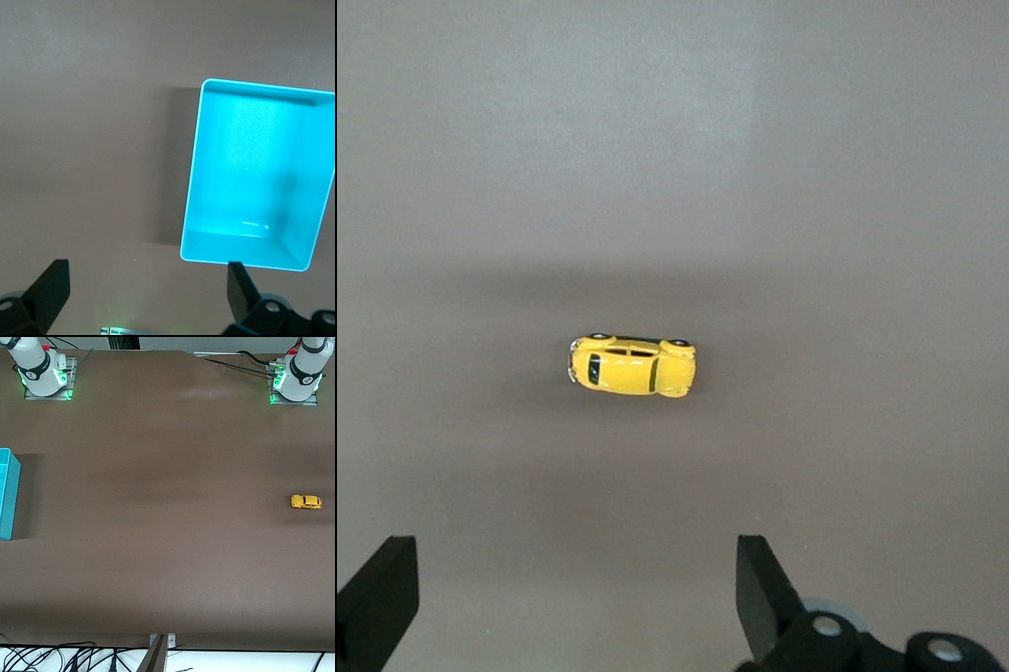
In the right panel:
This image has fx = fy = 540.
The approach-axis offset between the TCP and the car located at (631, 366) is 28.4 centimeters.
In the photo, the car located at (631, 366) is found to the right of the gripper.
